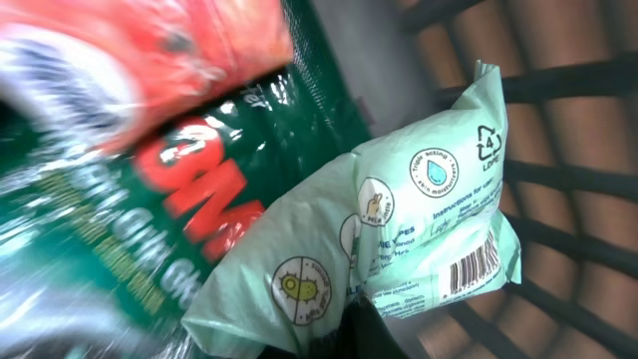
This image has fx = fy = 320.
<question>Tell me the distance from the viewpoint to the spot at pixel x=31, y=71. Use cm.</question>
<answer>Roughly 8 centimetres.</answer>
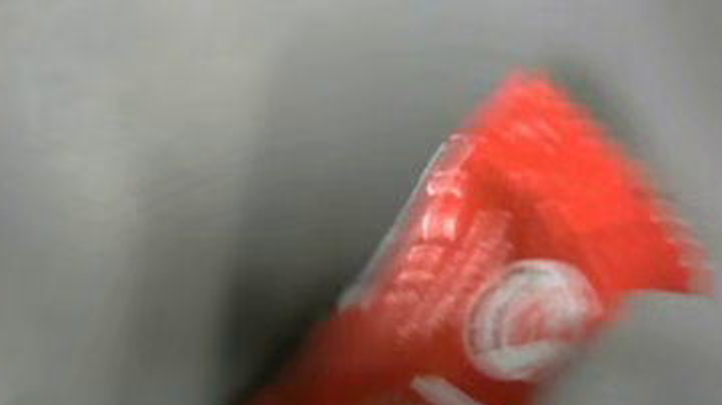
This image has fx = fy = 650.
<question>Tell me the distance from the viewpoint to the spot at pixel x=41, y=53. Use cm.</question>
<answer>Roughly 8 centimetres.</answer>
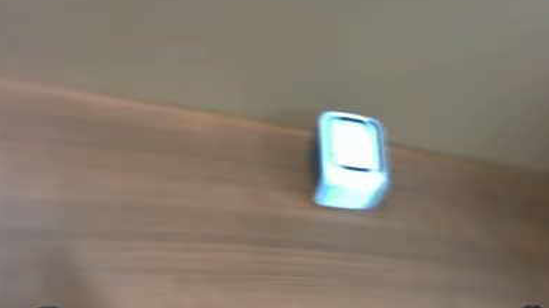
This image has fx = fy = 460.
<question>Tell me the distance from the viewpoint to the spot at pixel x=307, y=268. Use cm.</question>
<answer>Roughly 59 centimetres.</answer>
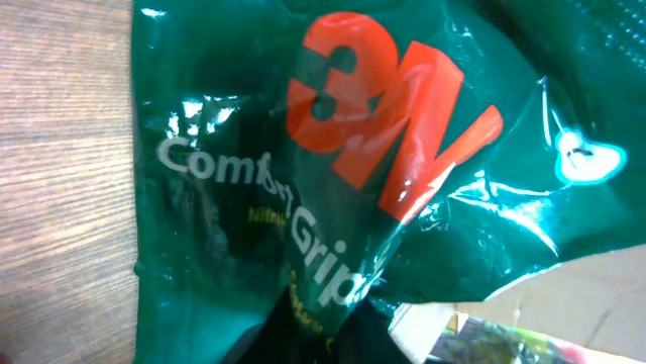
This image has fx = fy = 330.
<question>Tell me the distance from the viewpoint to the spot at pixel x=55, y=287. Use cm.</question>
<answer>Roughly 15 centimetres.</answer>
